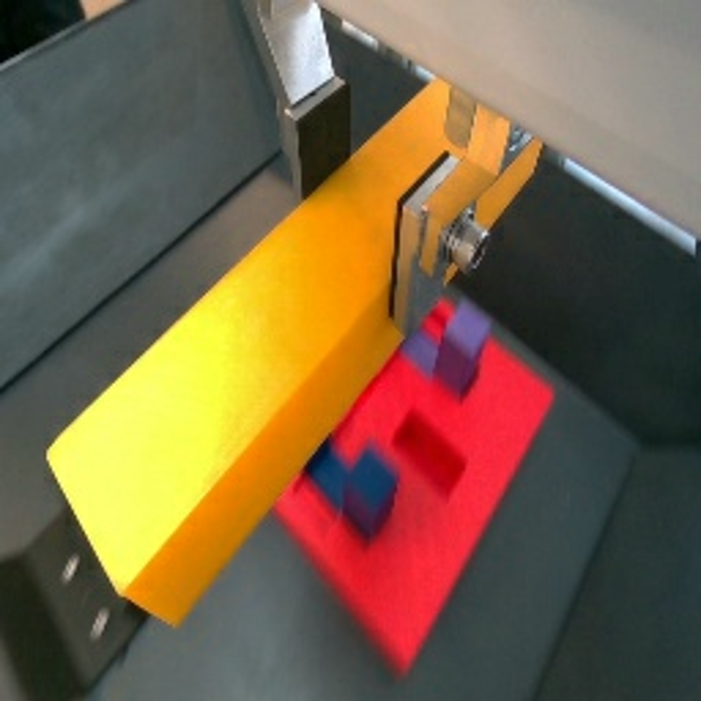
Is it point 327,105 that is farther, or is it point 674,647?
point 674,647

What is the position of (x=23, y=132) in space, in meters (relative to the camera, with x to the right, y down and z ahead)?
(-0.345, -0.177, 0.458)

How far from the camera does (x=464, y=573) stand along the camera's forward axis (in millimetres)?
387

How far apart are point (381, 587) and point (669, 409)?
0.299 m

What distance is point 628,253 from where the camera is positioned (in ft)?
1.164

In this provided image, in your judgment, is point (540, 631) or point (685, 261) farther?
point (540, 631)

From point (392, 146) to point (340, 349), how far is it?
69 mm

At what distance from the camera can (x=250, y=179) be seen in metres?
0.610

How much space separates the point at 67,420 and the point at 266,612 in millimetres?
268

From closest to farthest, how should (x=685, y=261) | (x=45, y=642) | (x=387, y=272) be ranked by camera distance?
1. (x=387, y=272)
2. (x=685, y=261)
3. (x=45, y=642)

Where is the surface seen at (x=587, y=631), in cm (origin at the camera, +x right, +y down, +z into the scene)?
(20.1, 17.3, 34.7)

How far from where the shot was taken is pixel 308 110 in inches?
5.44

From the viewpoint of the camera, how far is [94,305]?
20.16 inches

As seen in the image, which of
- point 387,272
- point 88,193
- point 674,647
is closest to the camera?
point 387,272

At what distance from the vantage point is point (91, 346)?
493 millimetres

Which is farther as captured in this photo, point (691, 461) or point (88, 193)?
point (88, 193)

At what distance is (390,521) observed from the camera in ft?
1.153

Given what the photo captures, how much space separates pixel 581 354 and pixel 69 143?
1.930 ft

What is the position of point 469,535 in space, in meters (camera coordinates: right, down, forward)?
(0.103, 0.113, 0.346)

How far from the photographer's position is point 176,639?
365mm

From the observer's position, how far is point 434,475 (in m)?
0.418

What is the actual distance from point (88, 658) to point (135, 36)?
502mm

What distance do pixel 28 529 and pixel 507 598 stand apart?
450mm
